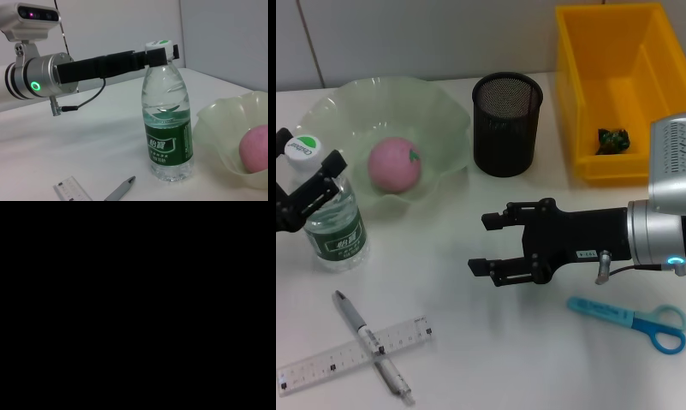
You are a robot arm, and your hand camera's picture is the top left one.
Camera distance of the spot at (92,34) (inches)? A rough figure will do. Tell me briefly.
The estimated depth of the spot at (92,34) from the camera is 29 inches.
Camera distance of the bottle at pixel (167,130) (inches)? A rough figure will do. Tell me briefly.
The estimated depth of the bottle at pixel (167,130) from the camera is 12 inches.
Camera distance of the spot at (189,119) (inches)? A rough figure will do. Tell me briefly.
The estimated depth of the spot at (189,119) from the camera is 12 inches.
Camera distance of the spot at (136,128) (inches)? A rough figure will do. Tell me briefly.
The estimated depth of the spot at (136,128) from the camera is 19 inches.
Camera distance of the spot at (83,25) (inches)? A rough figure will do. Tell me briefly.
The estimated depth of the spot at (83,25) from the camera is 29 inches.
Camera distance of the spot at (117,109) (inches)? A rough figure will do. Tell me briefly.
The estimated depth of the spot at (117,109) from the camera is 23 inches.
